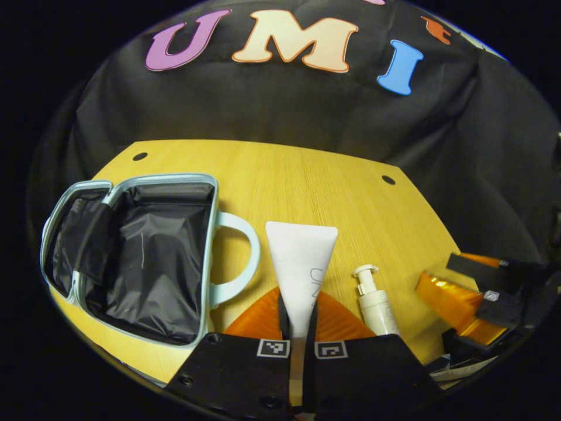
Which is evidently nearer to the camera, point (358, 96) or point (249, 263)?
point (249, 263)

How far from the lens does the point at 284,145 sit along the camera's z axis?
25.74 inches

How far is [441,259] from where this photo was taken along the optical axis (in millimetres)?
324

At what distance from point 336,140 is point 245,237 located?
1.773ft

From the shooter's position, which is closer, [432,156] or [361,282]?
[361,282]

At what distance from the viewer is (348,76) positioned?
0.426 meters

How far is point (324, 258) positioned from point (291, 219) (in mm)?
253

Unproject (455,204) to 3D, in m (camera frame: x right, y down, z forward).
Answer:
(0.907, -0.042, 0.659)

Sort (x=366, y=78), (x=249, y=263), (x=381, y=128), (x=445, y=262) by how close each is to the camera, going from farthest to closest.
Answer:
1. (x=381, y=128)
2. (x=366, y=78)
3. (x=445, y=262)
4. (x=249, y=263)

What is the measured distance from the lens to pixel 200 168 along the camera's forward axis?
47.5 cm

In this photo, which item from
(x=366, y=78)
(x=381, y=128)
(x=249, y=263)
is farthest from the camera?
(x=381, y=128)

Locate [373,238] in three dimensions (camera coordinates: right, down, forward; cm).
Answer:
(19.7, 6.8, 36.0)

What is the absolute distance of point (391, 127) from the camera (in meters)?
0.567

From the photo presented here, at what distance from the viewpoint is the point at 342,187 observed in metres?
0.488

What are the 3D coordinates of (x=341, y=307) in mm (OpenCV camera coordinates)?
(38, 72, 102)

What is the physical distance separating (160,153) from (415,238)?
81.4 cm

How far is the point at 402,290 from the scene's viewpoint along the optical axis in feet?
0.867

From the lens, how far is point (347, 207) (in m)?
0.425

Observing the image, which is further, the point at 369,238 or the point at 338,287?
the point at 369,238

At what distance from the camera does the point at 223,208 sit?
375mm

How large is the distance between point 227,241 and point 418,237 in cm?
44.6

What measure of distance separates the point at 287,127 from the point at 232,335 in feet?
2.174

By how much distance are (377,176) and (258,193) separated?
427mm
